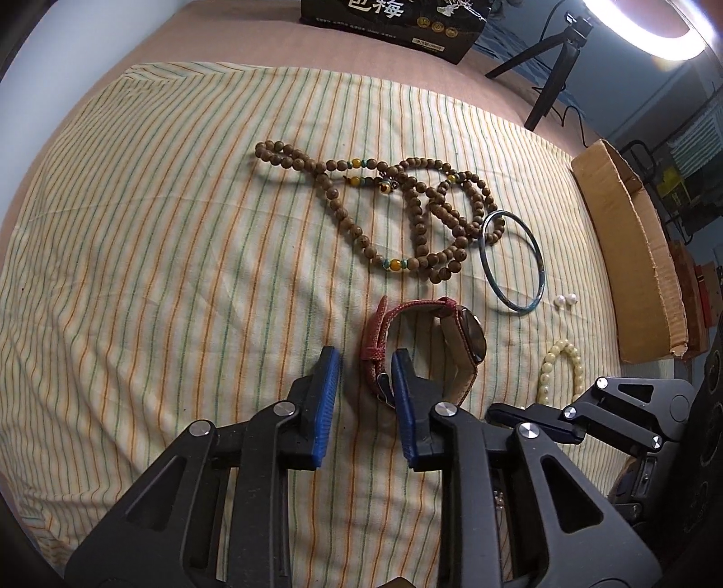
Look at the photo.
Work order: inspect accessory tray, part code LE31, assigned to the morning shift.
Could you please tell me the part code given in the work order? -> LE31
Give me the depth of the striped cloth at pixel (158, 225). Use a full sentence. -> The distance from the camera to the striped cloth at pixel (158, 225) is 0.116 meters.
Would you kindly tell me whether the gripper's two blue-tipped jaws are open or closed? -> They are open.
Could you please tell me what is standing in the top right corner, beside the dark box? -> It is a lit ring light with a small black tripod.
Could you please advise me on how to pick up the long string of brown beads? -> Grip it gently and lift it slowly so the string doesn't snag or snap.
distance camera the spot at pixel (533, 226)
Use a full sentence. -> The camera's distance to the spot at pixel (533, 226) comes out to 0.189 meters.
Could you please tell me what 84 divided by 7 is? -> 84 divided by 7 is 12.
